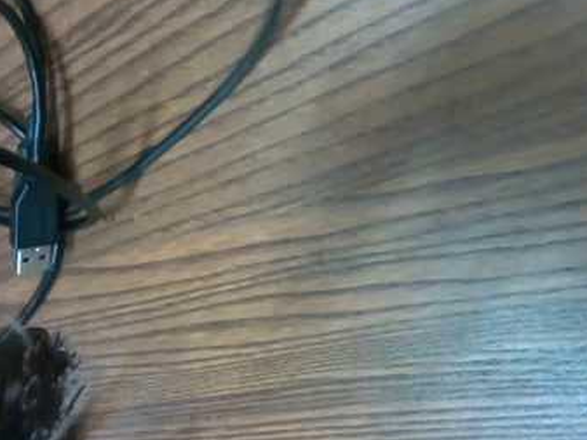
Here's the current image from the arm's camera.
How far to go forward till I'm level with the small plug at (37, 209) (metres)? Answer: About 0.132m
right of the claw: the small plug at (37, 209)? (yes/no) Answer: No
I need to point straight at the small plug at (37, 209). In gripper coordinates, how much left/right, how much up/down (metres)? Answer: Left by 0.133m, then down by 0.047m
